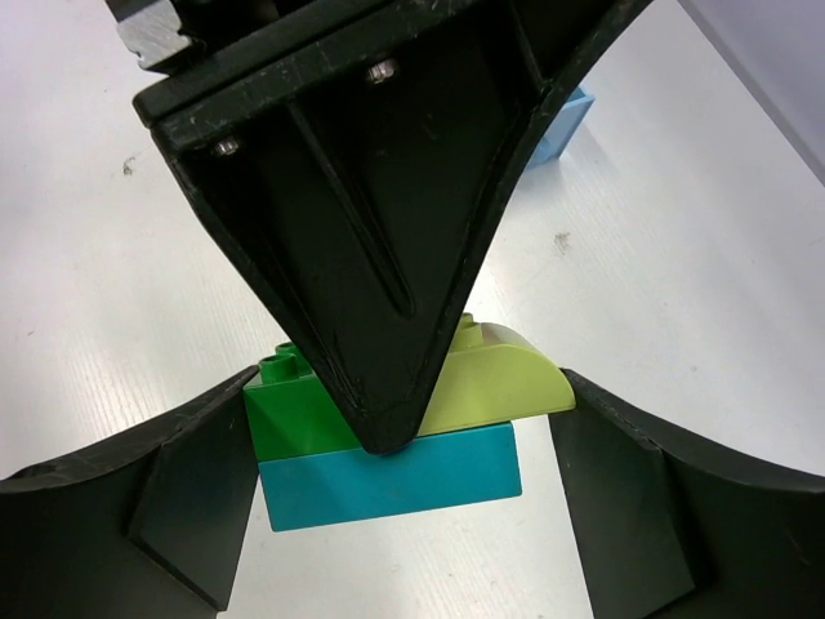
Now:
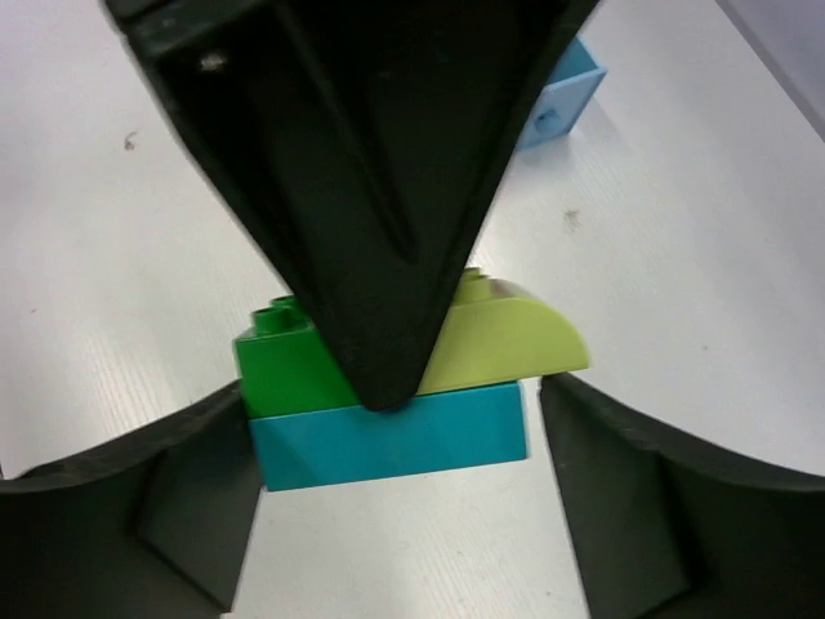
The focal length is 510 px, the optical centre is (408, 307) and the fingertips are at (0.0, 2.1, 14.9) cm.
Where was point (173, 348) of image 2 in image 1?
[168, 369]
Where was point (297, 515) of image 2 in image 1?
[289, 537]
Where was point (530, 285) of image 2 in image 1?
[521, 311]
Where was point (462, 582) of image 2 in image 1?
[453, 605]
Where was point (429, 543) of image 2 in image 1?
[422, 566]
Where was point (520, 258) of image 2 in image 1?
[511, 280]
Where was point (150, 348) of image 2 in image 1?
[145, 369]
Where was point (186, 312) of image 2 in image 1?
[181, 334]
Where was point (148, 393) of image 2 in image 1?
[143, 414]
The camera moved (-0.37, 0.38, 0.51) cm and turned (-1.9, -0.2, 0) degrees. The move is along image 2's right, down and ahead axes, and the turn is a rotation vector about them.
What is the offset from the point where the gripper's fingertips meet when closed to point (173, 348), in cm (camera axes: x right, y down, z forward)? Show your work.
Same point in image 1: (168, 369)
Lens distortion: small
Corrected for the turn = (168, 369) rotated by (1.9, 0.2, 0) degrees = (171, 352)
Shift in y = 352 - 348 = 4 px, too small to triangulate
Estimated depth ≈ 35.1 cm
Right of the camera = (x - centre x) × depth / focal length = (173 - 408) × 35.1 / 510 = -16.2 cm
Down from the camera = (y - centre y) × depth / focal length = (348 - 307) × 35.1 / 510 = 2.8 cm
Offset = (right, down, depth) - fingertips = (-16.2, 2.8, 35.1) - (0.0, 2.1, 14.9) = (-16.2, 0.7, 20.2) cm
If I closed now, would that point be between the fingertips? no
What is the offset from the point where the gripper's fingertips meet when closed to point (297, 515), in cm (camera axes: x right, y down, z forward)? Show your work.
Same point in image 1: (289, 537)
Lens distortion: small
Corrected for the turn = (289, 537) rotated by (1.9, 0.2, 0) degrees = (293, 517)
Shift in x = 293 - 297 = -4 px, too small to triangulate
Estimated depth ≈ 32.5 cm
Right of the camera = (x - centre x) × depth / focal length = (297 - 408) × 32.5 / 510 = -7.1 cm
Down from the camera = (y - centre y) × depth / focal length = (515 - 307) × 32.5 / 510 = 13.3 cm
Offset = (right, down, depth) - fingertips = (-7.1, 13.3, 32.5) - (0.0, 2.1, 14.9) = (-7.1, 11.2, 17.6) cm
If I closed now, would that point be between the fingertips? no
